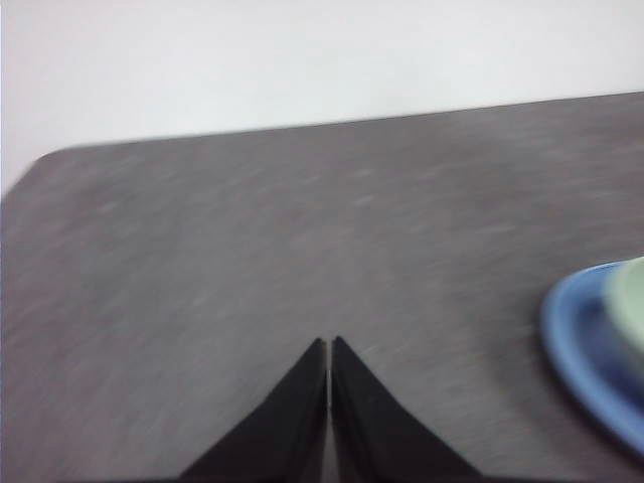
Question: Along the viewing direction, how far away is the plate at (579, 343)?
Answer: I'd say 31.3 centimeters.

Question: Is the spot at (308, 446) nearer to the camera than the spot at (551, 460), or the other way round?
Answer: It's the spot at (308, 446).

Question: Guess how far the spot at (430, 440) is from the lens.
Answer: 7.6 centimeters from the camera.

